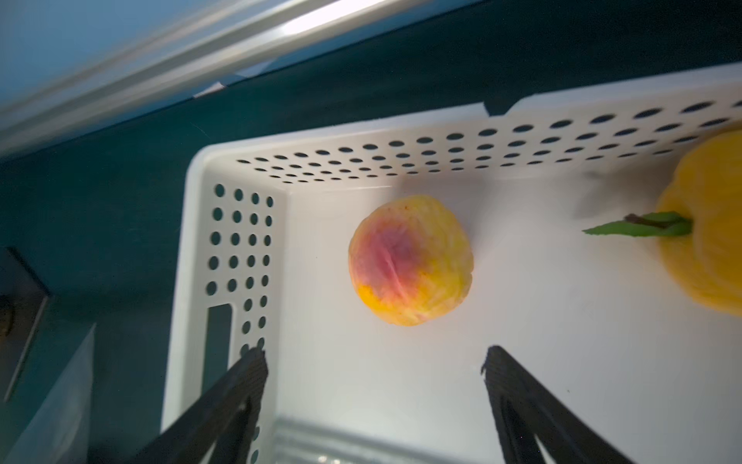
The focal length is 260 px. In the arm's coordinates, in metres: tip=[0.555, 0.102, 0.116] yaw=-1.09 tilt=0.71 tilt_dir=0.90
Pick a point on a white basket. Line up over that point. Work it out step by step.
White basket: pixel (578, 300)
Going straight down, the gripper lands at: (416, 319)
Offset right in the picture ≈ 0.098 m
Offset up in the picture ≈ 0.017 m
Picture right, in the arm's axes = (cos(yaw), sin(yaw)) = (cos(-1.09), sin(-1.09)) = (0.462, -0.887)
Picture up, in the arm's axes = (-sin(yaw), cos(yaw)) = (0.887, 0.462)
Move = offset right · picture right + offset up · picture up = 0.098 · (0.462, -0.887) + 0.017 · (0.887, 0.462) = (0.060, -0.079) m
Target = tip + move = (0.555, 0.102) + (0.060, -0.079) = (0.615, 0.023) m
Length of the move = √(0.060² + (-0.079)²) = 0.099 m
Lined up to begin with (within 0.02 m)? 0.099 ≥ 0.02, so no
